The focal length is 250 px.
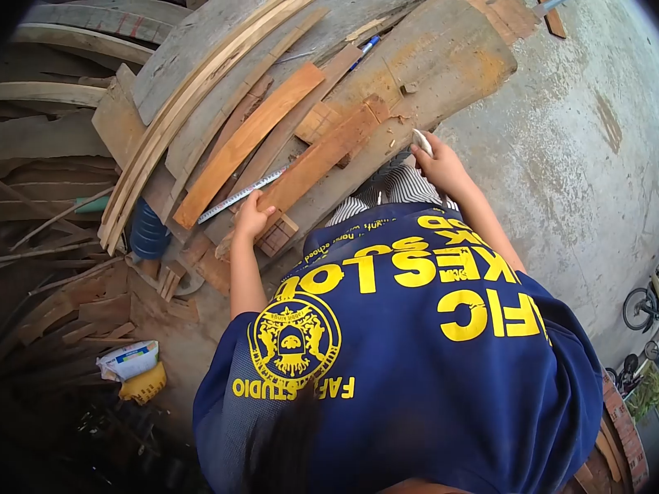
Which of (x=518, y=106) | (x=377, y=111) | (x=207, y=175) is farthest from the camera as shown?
(x=518, y=106)

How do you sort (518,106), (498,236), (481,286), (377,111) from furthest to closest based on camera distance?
(518,106) > (377,111) > (498,236) > (481,286)

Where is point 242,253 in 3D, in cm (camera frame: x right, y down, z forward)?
(-17.2, 1.3, 48.0)

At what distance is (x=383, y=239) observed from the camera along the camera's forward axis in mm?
280

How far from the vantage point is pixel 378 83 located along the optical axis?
52.9 centimetres

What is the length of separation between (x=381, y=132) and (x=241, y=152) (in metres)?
0.353

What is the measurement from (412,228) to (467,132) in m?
1.208

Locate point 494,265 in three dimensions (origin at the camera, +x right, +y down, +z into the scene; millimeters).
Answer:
(143, 16, 186)

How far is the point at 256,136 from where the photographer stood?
555mm

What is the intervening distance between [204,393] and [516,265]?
45.5 cm

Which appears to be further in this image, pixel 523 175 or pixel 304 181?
pixel 523 175

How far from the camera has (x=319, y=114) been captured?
539 mm

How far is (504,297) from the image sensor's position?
0.540ft

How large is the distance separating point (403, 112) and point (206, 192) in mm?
541

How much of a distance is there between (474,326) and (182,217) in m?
0.694

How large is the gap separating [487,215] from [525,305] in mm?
201

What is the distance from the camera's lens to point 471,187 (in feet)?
1.095

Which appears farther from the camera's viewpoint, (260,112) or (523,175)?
(523,175)

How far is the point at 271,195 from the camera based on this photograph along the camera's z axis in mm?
559

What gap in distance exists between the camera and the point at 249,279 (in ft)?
1.536

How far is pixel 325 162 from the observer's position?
54.1cm

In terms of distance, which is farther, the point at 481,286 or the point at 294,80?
the point at 294,80

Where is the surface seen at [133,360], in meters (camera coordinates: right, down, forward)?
(-1.960, 1.121, 1.762)
